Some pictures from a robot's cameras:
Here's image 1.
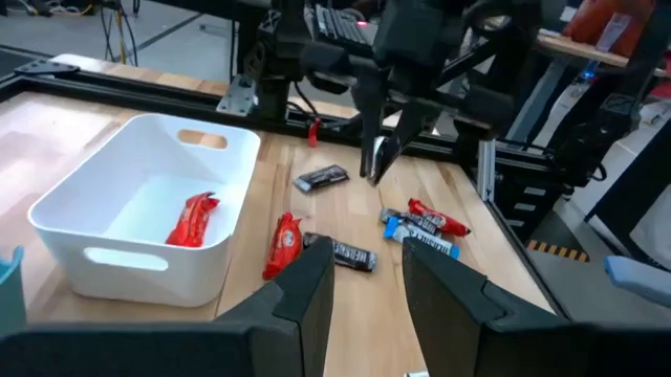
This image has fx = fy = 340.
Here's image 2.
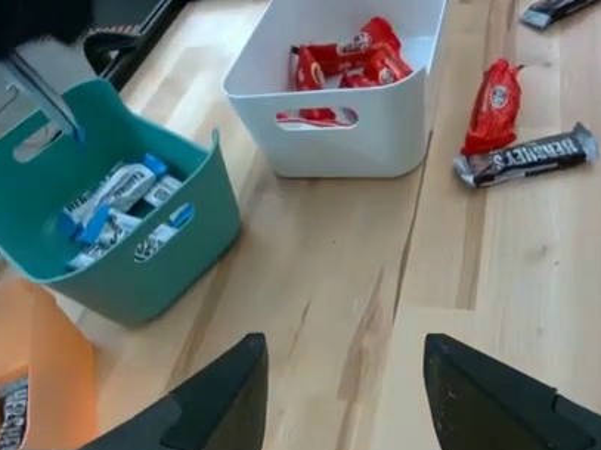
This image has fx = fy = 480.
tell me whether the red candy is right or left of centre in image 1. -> left
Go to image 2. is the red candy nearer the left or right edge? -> right
